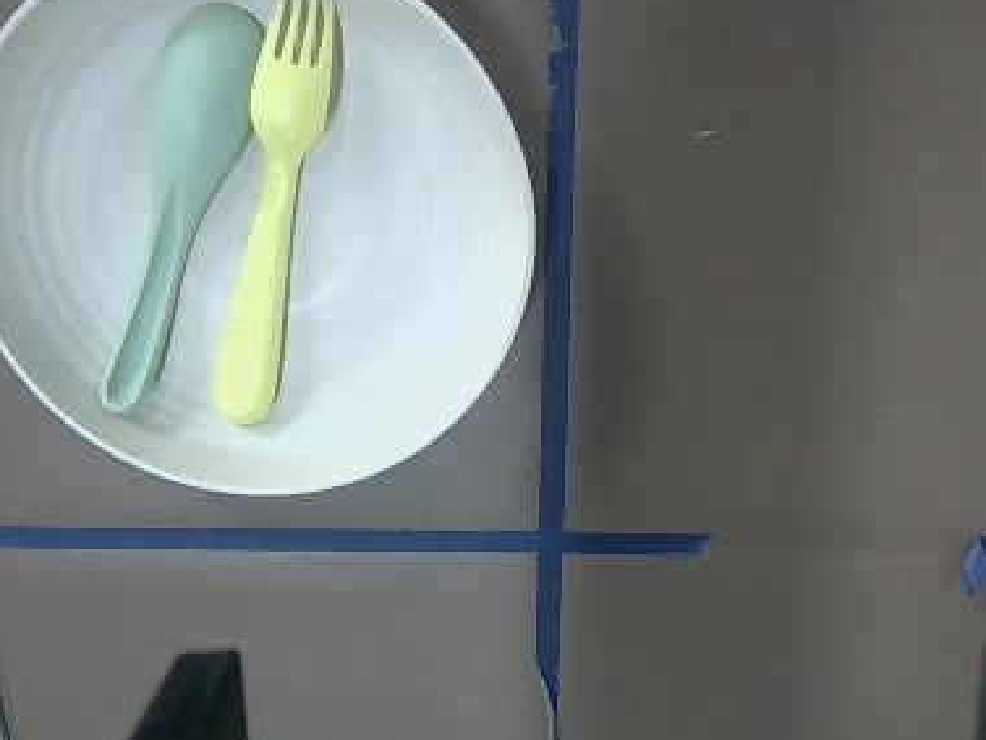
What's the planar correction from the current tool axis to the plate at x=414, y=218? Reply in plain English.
To line the gripper up with the plate at x=414, y=218 in its own frame, it should move 5.6 cm to the left and 3.7 cm up.

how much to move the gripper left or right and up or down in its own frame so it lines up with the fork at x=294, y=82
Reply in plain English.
To line the gripper up with the fork at x=294, y=82 in its own frame, it should move 9.2 cm to the left and 8.3 cm up.

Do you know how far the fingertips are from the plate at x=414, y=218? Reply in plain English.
The Euclidean distance from the gripper fingertips to the plate at x=414, y=218 is 29.5 cm.

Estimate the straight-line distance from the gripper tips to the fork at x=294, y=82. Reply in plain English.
The distance separating the fork at x=294, y=82 from the fingertips is 29.2 cm.

